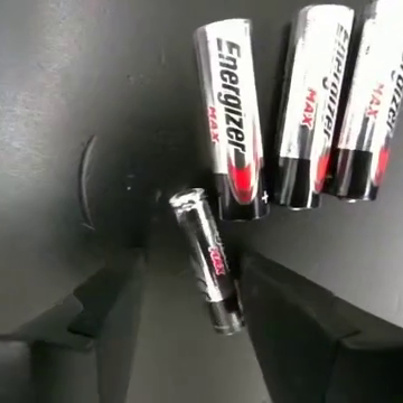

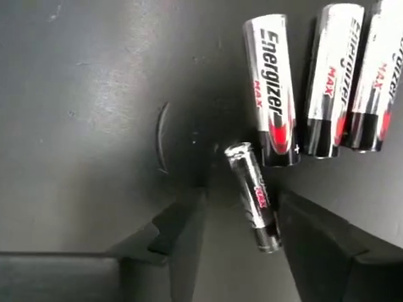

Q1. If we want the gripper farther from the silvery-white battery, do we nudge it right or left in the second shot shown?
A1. left

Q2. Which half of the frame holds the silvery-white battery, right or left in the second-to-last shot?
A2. right

